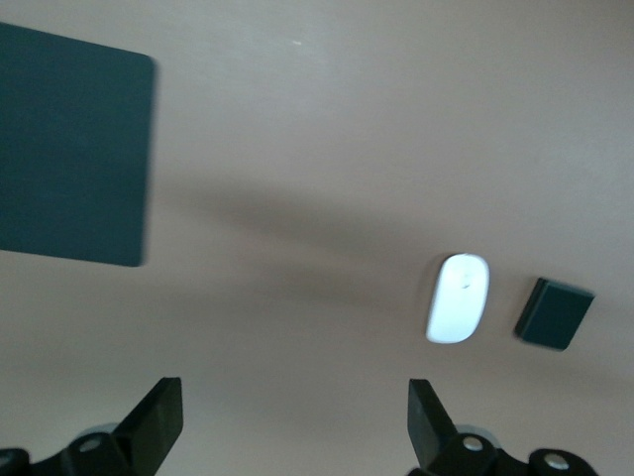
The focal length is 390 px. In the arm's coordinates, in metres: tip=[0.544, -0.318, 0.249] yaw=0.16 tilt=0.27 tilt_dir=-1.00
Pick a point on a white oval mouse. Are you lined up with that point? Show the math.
White oval mouse: pixel (459, 301)
Spot straight below the gripper: (282, 220)
Error right in the picture: about 0.197 m
Error up in the picture: about -0.099 m
Picture right, in the arm's axes = (cos(yaw), sin(yaw)) = (cos(0.16), sin(0.16)) = (0.987, 0.159)
Picture up, in the arm's axes = (-sin(yaw), cos(yaw)) = (-0.159, 0.987)
Move = error right * picture right + error up * picture up = 0.197 * (0.987, 0.159) + (-0.099) * (-0.159, 0.987) = (0.210, -0.066) m
Target = tip + move = (0.544, -0.318) + (0.210, -0.066) = (0.754, -0.384) m
Distance to move = sqrt(0.210^2 + (-0.066)^2) = 0.220 m
Lined up (within 0.02 m)? 0.220 >= 0.02, so no
